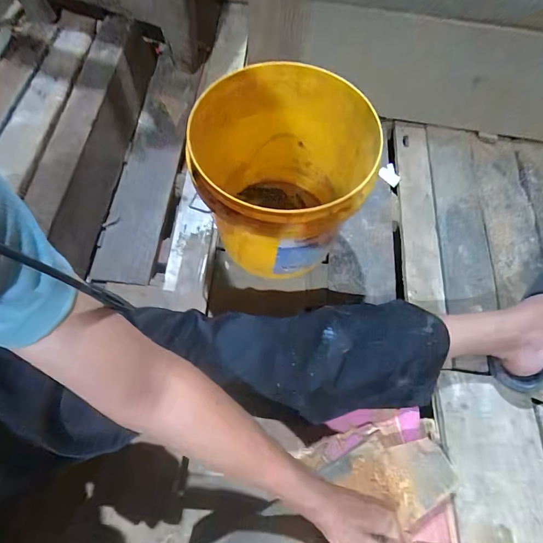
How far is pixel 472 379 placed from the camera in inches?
22.03

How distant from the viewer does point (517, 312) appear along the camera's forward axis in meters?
0.50

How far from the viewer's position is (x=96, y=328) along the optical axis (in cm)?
26.1

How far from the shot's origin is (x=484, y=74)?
0.69 metres

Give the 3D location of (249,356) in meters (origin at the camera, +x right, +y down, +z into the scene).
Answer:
(-0.027, 0.105, 0.421)

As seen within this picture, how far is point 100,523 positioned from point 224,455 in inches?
11.56

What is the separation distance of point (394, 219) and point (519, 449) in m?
0.44

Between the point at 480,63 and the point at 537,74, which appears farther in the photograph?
the point at 537,74

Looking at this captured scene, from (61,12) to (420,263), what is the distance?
1.17 meters

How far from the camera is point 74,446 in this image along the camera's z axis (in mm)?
378

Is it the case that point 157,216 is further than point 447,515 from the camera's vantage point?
Yes

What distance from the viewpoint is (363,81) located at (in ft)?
2.23

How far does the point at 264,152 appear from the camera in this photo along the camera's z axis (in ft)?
2.18

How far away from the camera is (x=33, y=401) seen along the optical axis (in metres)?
0.34

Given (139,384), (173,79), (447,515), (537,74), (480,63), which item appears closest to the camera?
(139,384)

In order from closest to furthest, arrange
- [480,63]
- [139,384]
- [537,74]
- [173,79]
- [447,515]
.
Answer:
[139,384] < [447,515] < [480,63] < [537,74] < [173,79]

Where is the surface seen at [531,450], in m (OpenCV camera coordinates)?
(0.396, 0.273, 0.519)

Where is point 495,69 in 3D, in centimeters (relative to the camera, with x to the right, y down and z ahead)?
(45.7, -41.2, 69.5)

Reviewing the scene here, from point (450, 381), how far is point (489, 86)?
626 millimetres

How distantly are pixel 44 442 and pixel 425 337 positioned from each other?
1.585 feet

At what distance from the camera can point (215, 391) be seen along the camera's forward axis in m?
0.34

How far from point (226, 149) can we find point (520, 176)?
640 mm

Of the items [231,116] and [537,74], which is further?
[537,74]
